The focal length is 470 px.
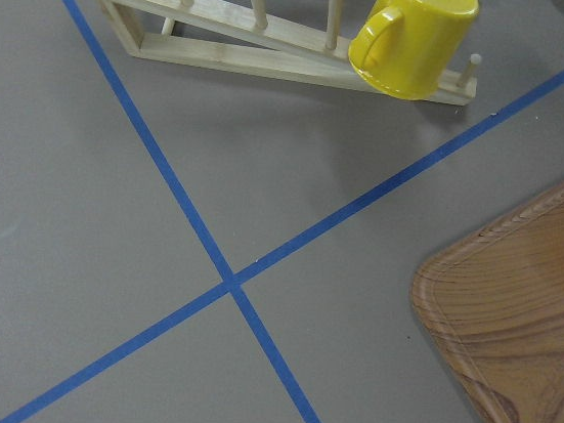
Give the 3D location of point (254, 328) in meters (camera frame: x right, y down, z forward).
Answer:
(-0.022, 0.093, 0.380)

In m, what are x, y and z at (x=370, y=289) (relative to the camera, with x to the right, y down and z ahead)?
(0.071, 0.063, 0.382)

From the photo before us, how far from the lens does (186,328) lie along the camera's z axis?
383 mm

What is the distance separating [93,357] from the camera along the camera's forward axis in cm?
38.2

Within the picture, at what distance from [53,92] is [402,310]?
364mm

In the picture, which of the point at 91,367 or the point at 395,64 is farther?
the point at 91,367

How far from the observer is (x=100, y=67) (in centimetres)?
44.1

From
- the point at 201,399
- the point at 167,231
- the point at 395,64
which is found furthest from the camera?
the point at 167,231

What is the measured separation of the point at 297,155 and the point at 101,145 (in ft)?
0.570

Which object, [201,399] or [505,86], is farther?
[505,86]

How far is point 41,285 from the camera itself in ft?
1.307

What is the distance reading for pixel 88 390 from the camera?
376 mm

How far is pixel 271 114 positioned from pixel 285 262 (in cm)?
13.2

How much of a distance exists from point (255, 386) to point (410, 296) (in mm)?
141

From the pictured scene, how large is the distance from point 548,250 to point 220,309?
0.858 feet

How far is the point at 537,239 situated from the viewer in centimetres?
37.0

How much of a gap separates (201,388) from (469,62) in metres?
0.327

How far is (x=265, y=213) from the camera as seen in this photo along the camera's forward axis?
40.2 centimetres

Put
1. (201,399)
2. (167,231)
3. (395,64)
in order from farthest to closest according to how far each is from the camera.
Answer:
(167,231) → (201,399) → (395,64)

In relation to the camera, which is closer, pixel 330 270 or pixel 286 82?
pixel 330 270

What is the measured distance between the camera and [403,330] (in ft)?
1.219

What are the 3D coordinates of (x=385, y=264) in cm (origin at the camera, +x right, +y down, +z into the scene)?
(8.4, 4.3, 38.6)

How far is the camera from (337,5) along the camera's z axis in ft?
1.071
